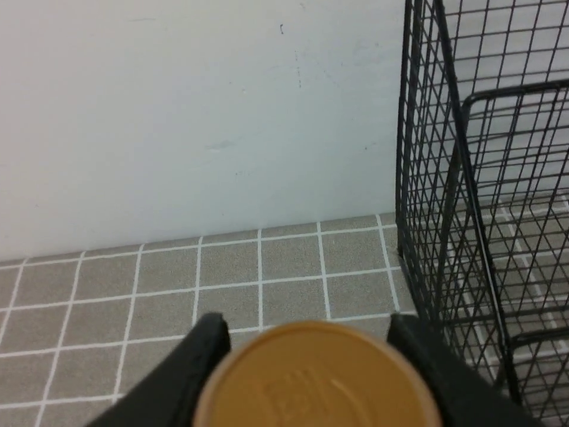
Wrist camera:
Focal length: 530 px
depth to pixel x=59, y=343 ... 0.398 metres
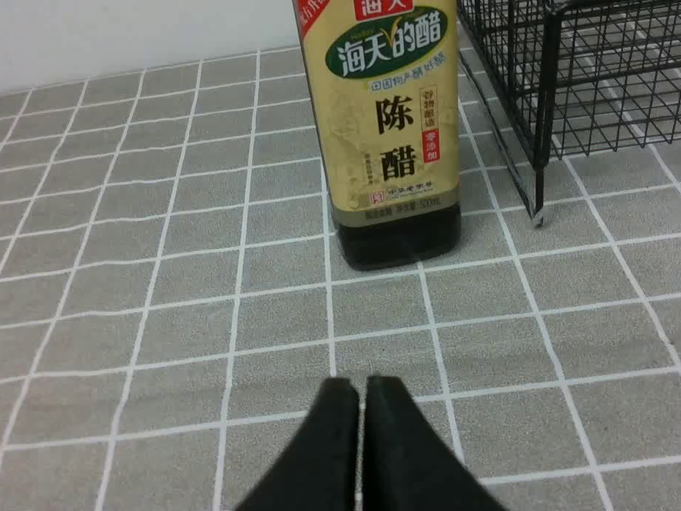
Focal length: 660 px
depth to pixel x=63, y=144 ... 0.501 metres
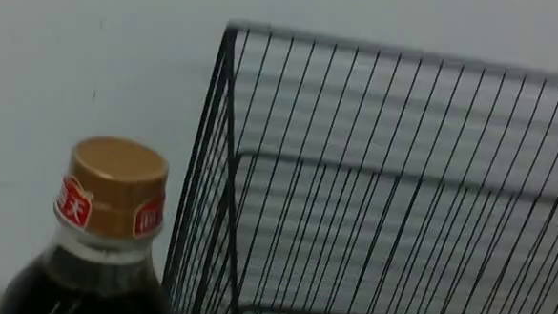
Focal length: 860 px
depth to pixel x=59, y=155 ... 0.566 metres
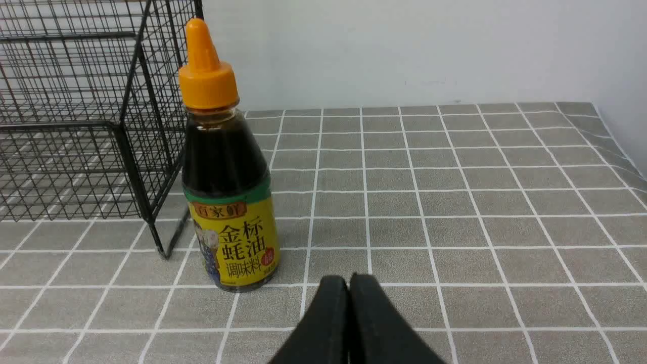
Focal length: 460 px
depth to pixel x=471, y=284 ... 0.319 metres
